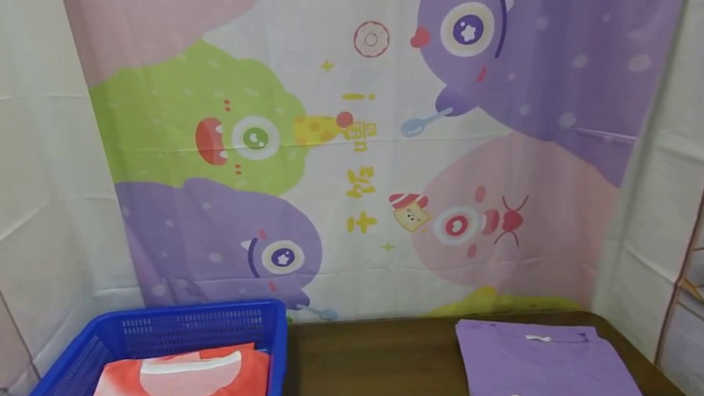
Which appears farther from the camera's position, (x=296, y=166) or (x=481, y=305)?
(x=481, y=305)

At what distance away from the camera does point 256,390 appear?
62.8 centimetres

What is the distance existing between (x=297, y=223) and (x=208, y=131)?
0.781 feet

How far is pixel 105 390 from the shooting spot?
0.622m

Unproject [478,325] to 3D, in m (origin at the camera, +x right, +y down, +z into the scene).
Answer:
(0.246, 0.275, 0.762)

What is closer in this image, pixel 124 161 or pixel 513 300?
pixel 124 161

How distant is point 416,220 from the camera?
2.505 feet

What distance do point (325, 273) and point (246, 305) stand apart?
0.169m

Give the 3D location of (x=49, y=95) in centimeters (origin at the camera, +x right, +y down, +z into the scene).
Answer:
(-44.7, -16.8, 58.2)

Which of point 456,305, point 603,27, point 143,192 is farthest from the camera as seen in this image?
point 456,305

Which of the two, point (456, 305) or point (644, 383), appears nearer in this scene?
point (644, 383)

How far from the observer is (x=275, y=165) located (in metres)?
0.699

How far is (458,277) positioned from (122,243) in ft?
2.128

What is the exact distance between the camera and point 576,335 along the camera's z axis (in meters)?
0.744

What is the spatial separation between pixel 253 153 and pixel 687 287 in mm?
721

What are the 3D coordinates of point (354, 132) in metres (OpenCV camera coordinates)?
(0.003, -0.125, 0.692)

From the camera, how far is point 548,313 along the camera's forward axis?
875 mm

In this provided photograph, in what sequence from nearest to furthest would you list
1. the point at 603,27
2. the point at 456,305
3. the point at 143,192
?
the point at 603,27 → the point at 143,192 → the point at 456,305

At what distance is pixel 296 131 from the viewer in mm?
676

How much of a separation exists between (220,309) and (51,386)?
0.269m

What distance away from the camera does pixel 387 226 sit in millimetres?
771

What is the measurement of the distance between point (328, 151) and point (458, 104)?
235 mm

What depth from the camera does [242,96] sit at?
2.118 ft
